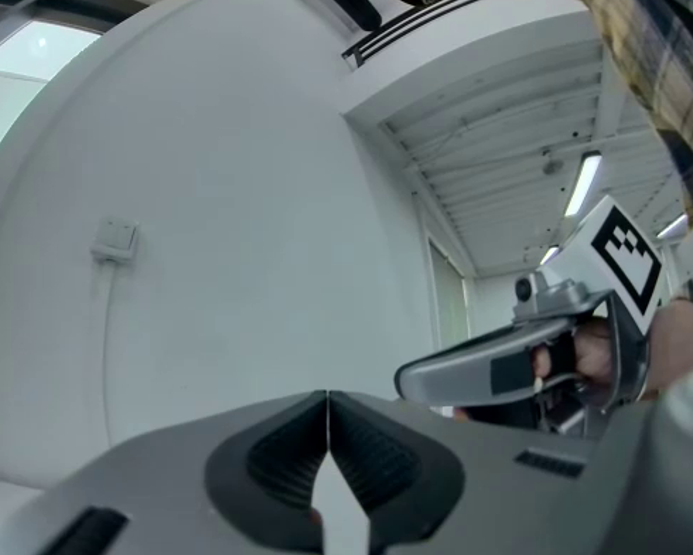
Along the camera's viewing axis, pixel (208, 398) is 15.4 in out.
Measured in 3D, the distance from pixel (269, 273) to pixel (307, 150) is 26.0 in.
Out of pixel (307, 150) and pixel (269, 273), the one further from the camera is pixel (307, 150).
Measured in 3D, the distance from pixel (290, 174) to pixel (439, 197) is 100.1 in.
